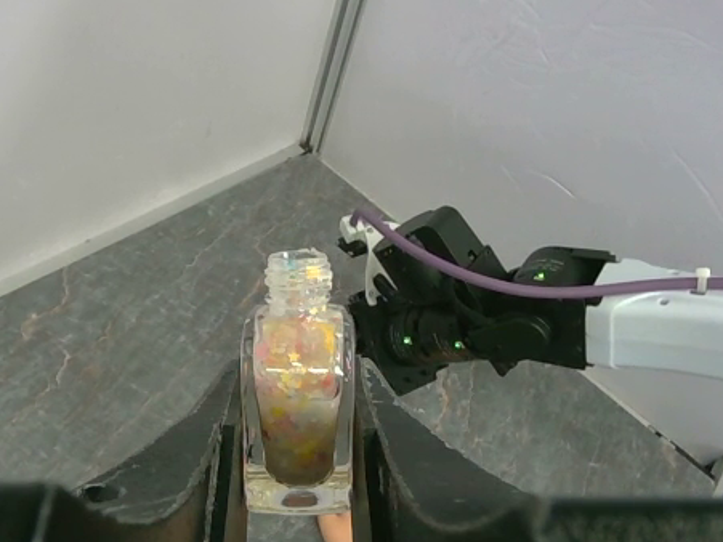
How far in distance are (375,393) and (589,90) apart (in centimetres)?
68.2

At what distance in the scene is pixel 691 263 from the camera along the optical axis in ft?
2.44

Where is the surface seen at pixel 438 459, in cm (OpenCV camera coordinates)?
(1.2, 2.9, 9.7)

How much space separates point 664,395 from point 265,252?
55.0cm

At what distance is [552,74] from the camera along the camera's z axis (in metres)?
0.75

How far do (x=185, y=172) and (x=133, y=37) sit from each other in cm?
22.8

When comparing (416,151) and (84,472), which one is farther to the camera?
(416,151)

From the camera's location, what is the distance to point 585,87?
2.398 feet

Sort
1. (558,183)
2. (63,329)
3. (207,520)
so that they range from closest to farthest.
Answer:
(207,520), (63,329), (558,183)

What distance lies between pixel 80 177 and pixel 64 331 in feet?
0.57

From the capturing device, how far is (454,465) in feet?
0.31

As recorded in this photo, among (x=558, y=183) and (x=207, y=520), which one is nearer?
(x=207, y=520)

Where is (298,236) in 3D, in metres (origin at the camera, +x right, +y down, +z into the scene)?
(-0.086, -0.046, 0.851)

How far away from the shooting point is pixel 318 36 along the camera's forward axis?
87.4 cm

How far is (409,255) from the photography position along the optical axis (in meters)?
0.47

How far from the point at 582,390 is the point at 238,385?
75.3cm

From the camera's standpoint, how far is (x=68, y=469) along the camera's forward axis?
559 millimetres

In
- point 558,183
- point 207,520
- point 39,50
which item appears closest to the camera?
point 207,520

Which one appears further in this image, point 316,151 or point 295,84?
point 316,151

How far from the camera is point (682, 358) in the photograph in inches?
15.67

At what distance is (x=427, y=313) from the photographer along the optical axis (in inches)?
19.66

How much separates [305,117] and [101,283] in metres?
0.43

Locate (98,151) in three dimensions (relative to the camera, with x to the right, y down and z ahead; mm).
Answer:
(-295, -134, 687)
